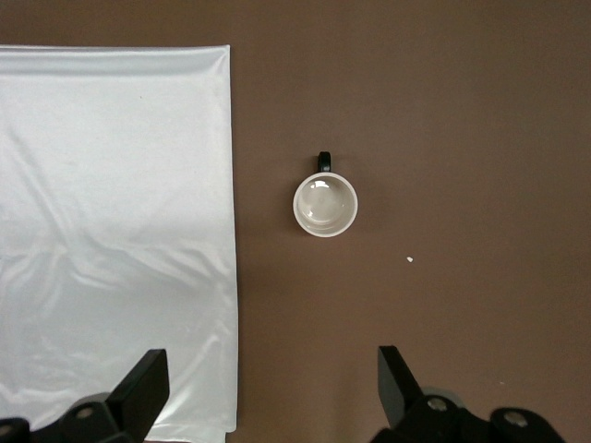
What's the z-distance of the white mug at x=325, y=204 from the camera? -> About 61.1 cm.
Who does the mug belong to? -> The photo can't tell me that.
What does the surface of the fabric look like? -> It is smooth and slightly shiny, with soft wrinkles and creases.
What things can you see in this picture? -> I can see a white mug with a black handle, a folded white cloth, a tiny white speck and two black gripper parts on a brown surface.
